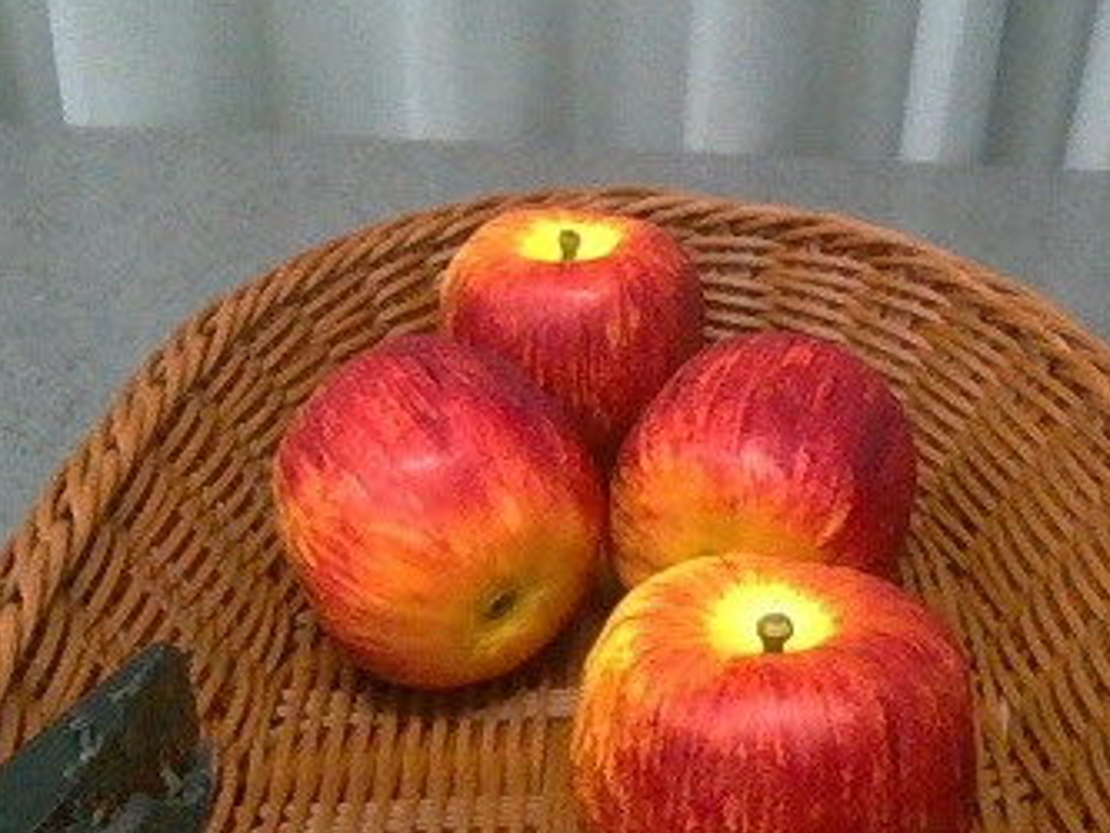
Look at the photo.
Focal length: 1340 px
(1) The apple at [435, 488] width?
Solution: 2.9 inches
